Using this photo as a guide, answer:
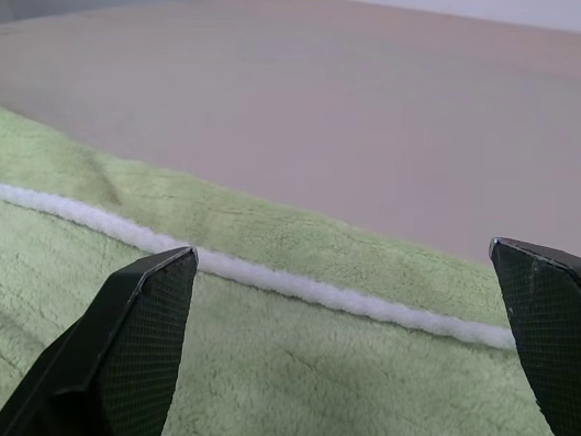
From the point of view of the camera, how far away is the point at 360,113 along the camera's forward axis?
0.326 metres

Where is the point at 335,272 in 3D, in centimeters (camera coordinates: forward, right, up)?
(17.9, 1.9, -2.3)

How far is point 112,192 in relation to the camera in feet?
0.759

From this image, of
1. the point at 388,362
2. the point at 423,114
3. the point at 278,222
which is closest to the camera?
the point at 388,362

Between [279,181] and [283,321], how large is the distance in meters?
0.106

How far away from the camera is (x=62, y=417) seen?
0.057 m

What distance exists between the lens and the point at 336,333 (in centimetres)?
15.4

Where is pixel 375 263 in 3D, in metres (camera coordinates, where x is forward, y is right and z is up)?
(0.183, 0.036, -0.019)

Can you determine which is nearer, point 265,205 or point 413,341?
point 413,341

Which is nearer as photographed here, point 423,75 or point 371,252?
point 371,252

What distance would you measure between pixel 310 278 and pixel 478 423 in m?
0.080

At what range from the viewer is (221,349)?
15.2 cm

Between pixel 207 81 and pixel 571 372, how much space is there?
38.1 cm

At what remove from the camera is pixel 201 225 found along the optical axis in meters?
0.208

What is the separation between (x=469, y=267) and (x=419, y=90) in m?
0.232

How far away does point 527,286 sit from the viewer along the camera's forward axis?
8.6cm

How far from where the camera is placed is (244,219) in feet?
0.693

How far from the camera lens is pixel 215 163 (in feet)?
0.888

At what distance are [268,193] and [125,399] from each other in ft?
0.587

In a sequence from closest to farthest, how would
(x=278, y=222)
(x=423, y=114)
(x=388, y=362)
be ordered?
(x=388, y=362) → (x=278, y=222) → (x=423, y=114)

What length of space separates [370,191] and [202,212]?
0.090 metres

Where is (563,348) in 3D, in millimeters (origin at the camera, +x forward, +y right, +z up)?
(73, 48, -23)

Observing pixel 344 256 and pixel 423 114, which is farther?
pixel 423 114
